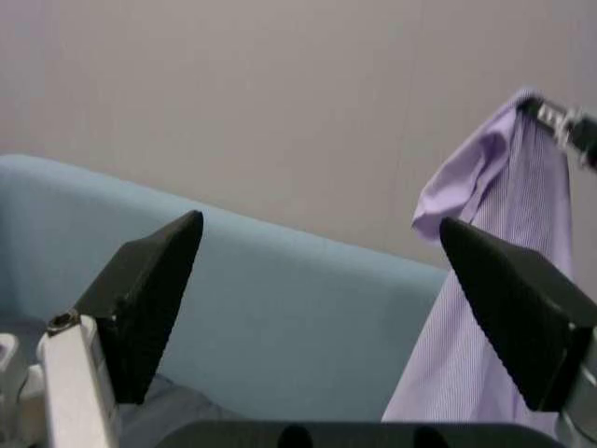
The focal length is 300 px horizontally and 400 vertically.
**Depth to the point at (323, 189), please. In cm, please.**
46.3

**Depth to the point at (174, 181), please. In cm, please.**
52.1

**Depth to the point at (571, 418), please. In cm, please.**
7.3

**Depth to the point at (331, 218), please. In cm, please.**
46.4

